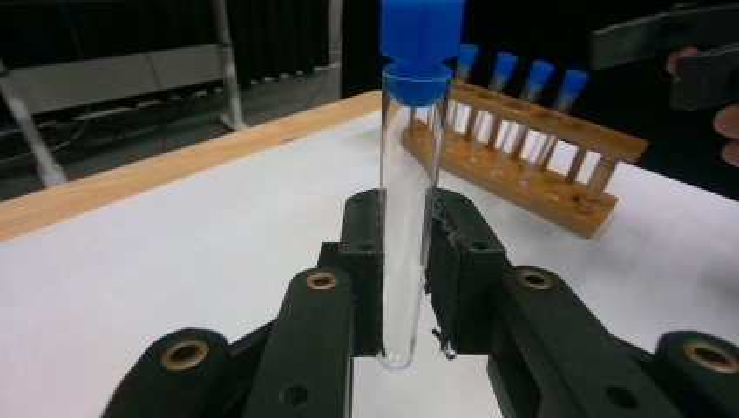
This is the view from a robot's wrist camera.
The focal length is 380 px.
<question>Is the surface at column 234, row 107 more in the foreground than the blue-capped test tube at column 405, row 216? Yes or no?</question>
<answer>No</answer>
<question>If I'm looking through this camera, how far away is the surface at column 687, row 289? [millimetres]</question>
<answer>292mm.</answer>
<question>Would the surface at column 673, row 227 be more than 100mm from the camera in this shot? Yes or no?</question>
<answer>Yes</answer>
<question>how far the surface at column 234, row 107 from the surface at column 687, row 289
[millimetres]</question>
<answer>It comes to 1779mm.</answer>
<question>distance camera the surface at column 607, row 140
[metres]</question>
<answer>Approximately 0.299m.</answer>
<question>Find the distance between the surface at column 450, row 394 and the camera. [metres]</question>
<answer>The depth is 0.213m.</answer>
